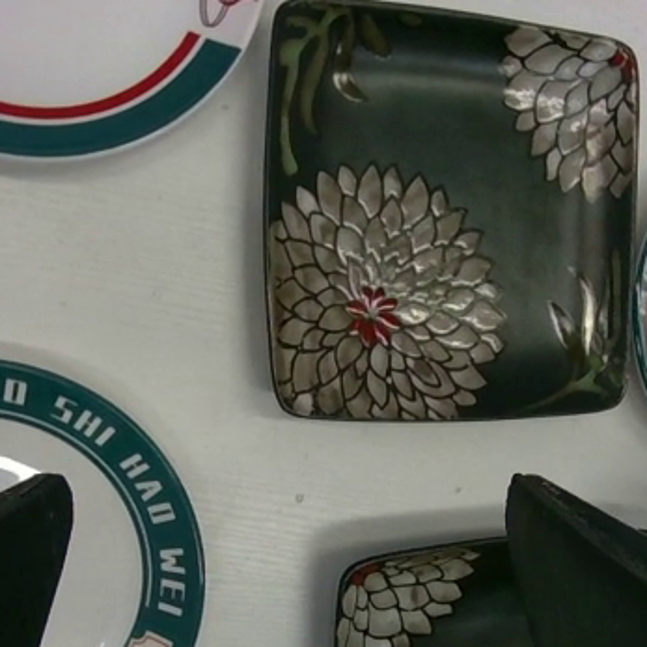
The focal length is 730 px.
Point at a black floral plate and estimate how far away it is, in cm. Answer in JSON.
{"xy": [452, 151], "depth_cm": 34.9}
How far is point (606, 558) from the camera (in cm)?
9.9
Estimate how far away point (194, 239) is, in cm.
33.6
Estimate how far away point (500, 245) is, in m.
0.363
